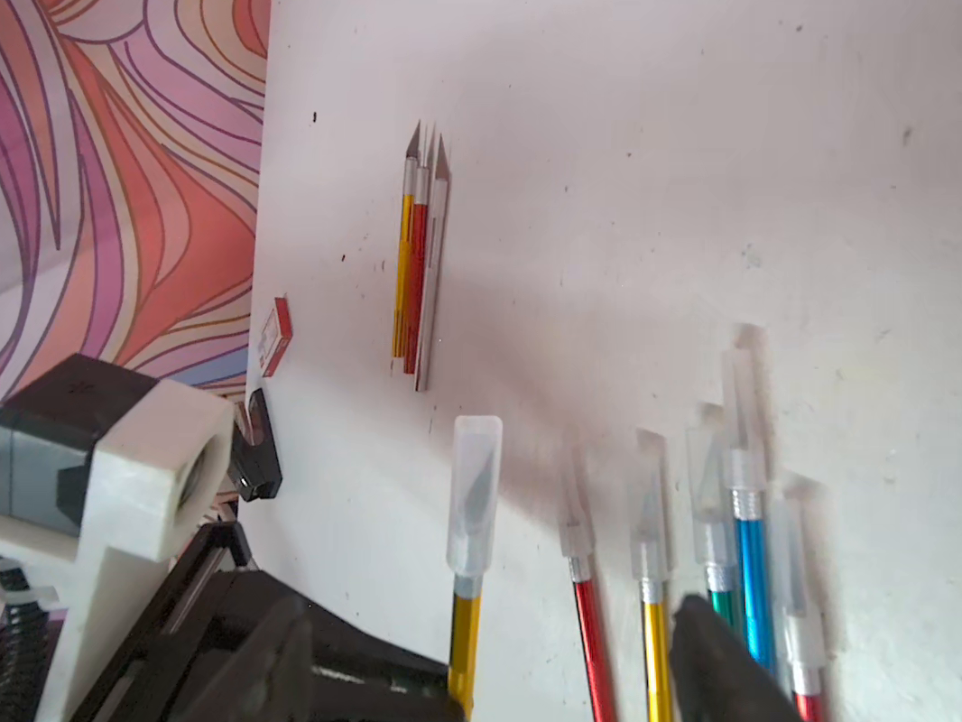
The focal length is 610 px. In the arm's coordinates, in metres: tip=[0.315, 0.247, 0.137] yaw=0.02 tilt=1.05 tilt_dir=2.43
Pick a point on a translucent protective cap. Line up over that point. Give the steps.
Translucent protective cap: pixel (479, 427)
Where the gripper would land: (852, 527)
Offset right in the image ~ -0.057 m
Offset up in the image ~ 0.025 m
Image right, in the arm's axes = (cos(yaw), sin(yaw)) = (cos(0.02), sin(0.02)) = (1.000, 0.020)
Image up, in the arm's axes = (-sin(yaw), cos(yaw)) = (-0.020, 1.000)
Move = offset right * image right + offset up * image up = -0.057 * (1.000, 0.020) + 0.025 * (-0.020, 1.000) = (-0.058, 0.024) m
Goal = tip + move = (0.315, 0.247) + (-0.058, 0.024) = (0.257, 0.271) m
Distance to move = sqrt((-0.058)**2 + 0.024**2) = 0.063 m
Lined up to begin with (within 0.02 m)? 0.063 >= 0.02, so no
